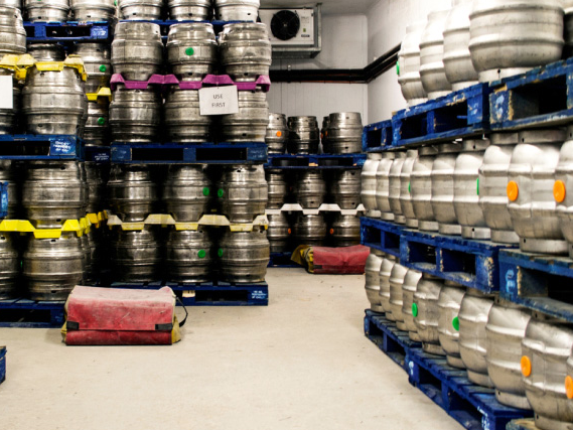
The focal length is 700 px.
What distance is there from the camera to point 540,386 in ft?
10.8

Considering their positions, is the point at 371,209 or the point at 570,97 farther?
the point at 371,209

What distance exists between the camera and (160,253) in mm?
7965

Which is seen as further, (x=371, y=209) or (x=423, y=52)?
(x=371, y=209)

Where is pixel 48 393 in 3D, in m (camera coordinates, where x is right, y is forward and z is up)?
(-1.54, 4.50, -1.15)

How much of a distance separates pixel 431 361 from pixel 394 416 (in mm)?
496

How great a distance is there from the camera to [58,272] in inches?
258

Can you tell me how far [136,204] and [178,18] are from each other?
8.88ft

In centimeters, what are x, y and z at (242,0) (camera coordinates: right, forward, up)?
(-57, 885, 277)

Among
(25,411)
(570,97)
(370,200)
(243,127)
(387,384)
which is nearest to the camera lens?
(570,97)

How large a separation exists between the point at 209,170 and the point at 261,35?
1641mm

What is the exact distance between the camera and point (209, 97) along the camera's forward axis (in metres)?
7.46

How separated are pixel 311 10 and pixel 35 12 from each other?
5.83 meters

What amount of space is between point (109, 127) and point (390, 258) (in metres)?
4.02

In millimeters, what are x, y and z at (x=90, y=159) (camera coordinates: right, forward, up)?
(-2257, 7826, 632)

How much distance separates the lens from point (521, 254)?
3.49 m

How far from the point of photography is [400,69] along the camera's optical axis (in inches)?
207

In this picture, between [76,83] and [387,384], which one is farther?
[76,83]

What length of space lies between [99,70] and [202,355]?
4163mm

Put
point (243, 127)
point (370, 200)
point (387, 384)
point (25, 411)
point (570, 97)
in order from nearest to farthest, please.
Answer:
point (570, 97)
point (25, 411)
point (387, 384)
point (370, 200)
point (243, 127)

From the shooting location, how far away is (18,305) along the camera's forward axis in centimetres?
645

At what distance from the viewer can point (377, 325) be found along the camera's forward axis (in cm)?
600

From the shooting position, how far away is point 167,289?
21.4 feet
